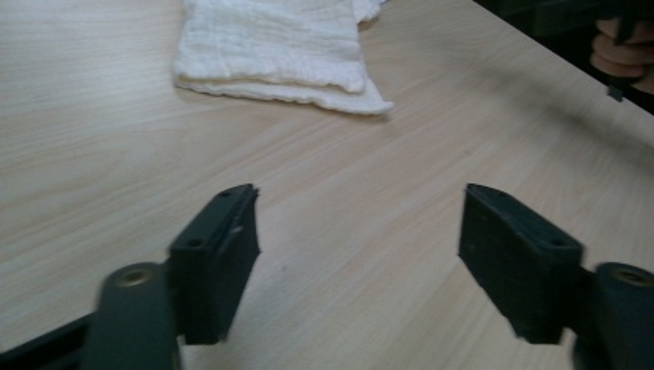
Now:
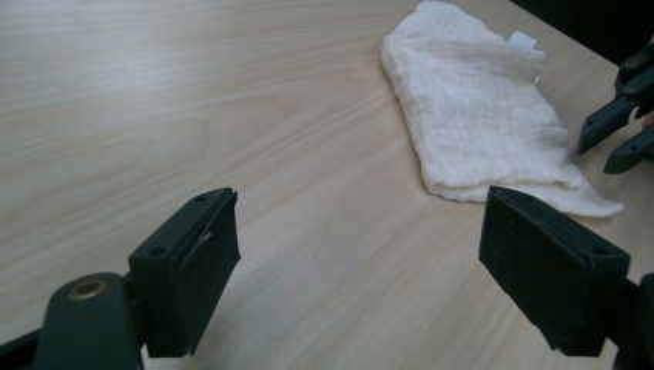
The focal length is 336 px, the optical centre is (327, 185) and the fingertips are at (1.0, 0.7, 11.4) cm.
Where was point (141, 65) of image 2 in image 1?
[118, 74]
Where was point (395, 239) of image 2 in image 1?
[368, 249]
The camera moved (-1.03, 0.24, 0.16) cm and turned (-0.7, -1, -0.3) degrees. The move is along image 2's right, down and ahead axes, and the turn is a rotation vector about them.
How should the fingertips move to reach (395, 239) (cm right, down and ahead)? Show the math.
In image 1: (368, 249)
Lens distortion: small
Without the rotation = (368, 249) rotated by (0.7, 1, 0.3) degrees = (374, 245)
Shift in x = 374 - 395 = -21 px
Pixels from centre = 374 - 327 = 47 px
Depth = (focal length * move right - pixels from centre * move ahead) / shift = (336 * (-1.03) - 47 * 0.16) / (-21) = (-346.08 - 7.52) / (-21) = -353.6 / (-21) = 16.8 cm
Right of the camera = (x - centre x) * depth / focal length = (395 - 327) * 16.8 / 336 = 3.4 cm
Down from the camera = (y - centre y) * depth / focal length = (239 - 185) * 16.8 / 336 = 2.7 cm
From the fingertips = (right, down, depth) - fingertips = (3.4, 2.7, 16.8) - (1.0, 0.7, 11.4) = (2.4, 2.0, 5.4) cm
Between the fingers? no
